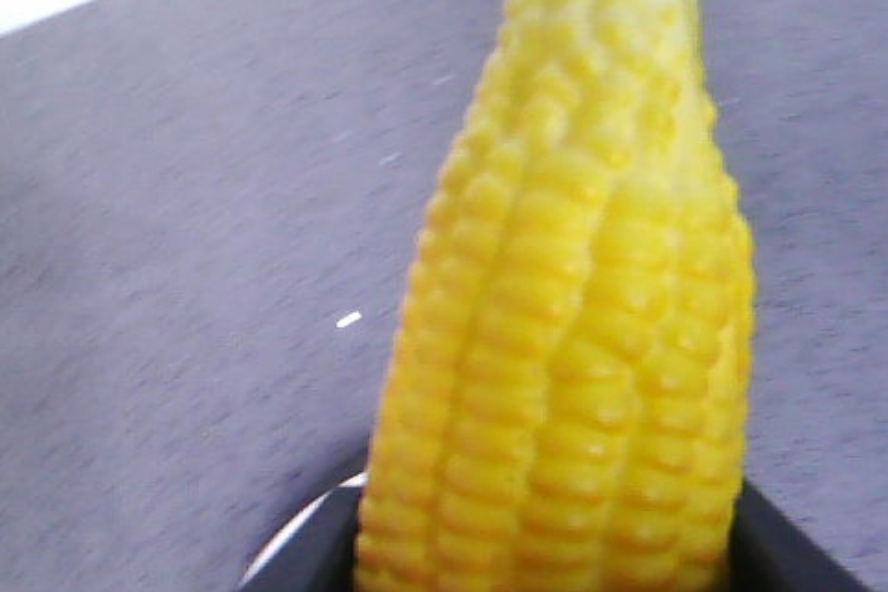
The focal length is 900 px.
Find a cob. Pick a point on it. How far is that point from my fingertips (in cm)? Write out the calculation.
Where the fingertips would meet: at (535, 531), depth ≈ 12.0 cm
Cob: at (559, 440), depth ≈ 8.7 cm
Ahead = object depth − fingertip depth = 8.7 − 12.0 = -3.3 cm
Right of the fingertips ≈ 0.2 cm
Down from the fingertips ≈ -1.7 cm
Straight-line distance = √(ahead² + right² + down²) = √((-3.3)² + 0.2² + (-1.7)²) = 3.7 cm
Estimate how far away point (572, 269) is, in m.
0.087
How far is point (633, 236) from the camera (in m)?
0.088
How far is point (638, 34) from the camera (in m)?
0.092
